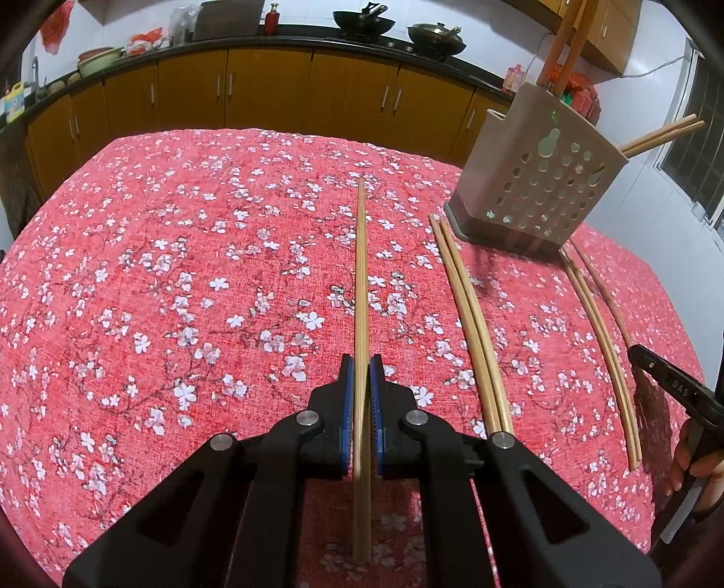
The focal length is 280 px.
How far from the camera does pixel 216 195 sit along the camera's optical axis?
0.628 feet

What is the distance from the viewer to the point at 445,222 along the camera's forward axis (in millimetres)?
233

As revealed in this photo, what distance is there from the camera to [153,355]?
107 mm

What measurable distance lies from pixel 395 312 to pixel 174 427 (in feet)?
0.425

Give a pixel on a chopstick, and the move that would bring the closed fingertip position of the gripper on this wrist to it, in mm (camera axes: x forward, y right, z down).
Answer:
[360,271], offset (39, 0, -49)

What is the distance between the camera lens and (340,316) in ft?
0.485

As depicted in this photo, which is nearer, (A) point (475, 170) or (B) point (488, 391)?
(B) point (488, 391)

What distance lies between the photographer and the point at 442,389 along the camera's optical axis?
13.4 centimetres

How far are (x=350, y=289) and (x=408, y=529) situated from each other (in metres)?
0.130

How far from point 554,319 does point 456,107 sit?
4.268ft

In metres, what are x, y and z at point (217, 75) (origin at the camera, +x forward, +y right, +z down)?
(0.825, -0.635, -0.967)

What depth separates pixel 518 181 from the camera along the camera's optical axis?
6.93 inches

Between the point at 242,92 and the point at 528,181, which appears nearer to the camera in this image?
the point at 528,181

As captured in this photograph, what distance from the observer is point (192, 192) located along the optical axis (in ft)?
0.617

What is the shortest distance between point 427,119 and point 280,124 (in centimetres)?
69.3

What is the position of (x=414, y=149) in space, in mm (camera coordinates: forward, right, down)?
(1252, 265, -726)

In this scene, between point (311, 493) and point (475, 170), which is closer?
point (311, 493)

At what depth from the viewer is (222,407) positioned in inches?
4.07
